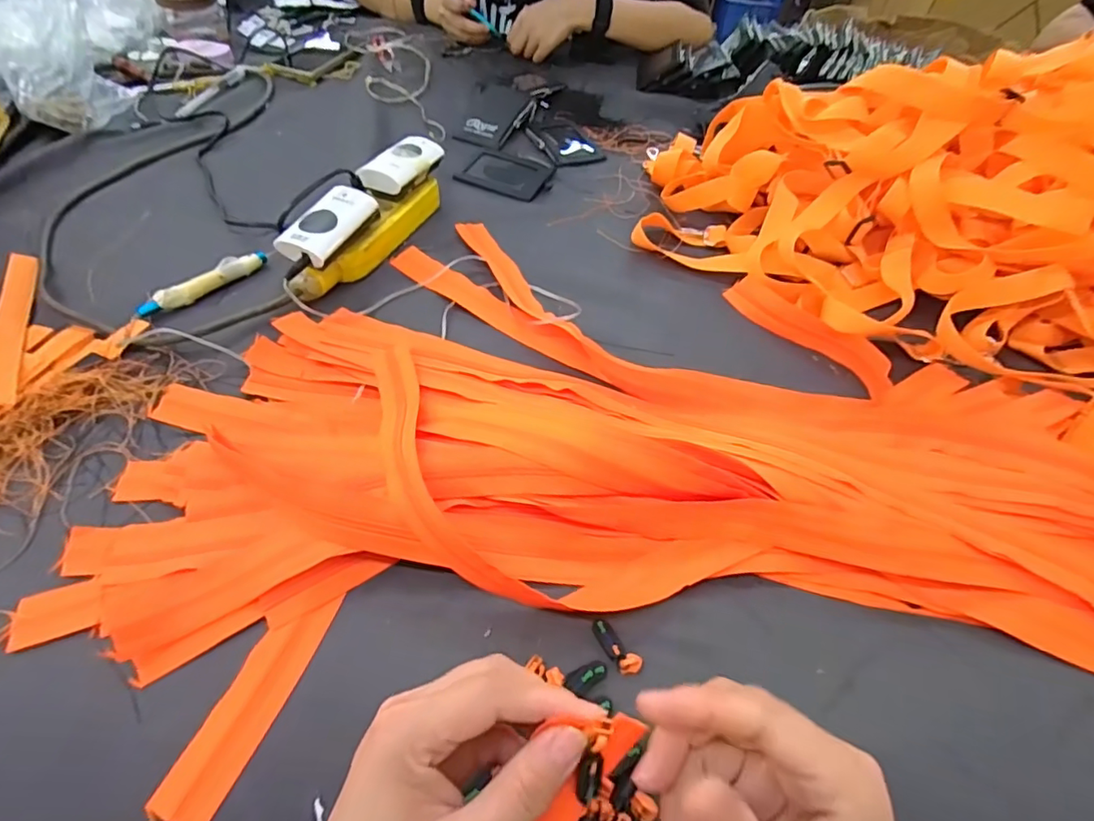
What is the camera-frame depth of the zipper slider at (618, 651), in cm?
33.1
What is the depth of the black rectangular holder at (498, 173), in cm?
67.2
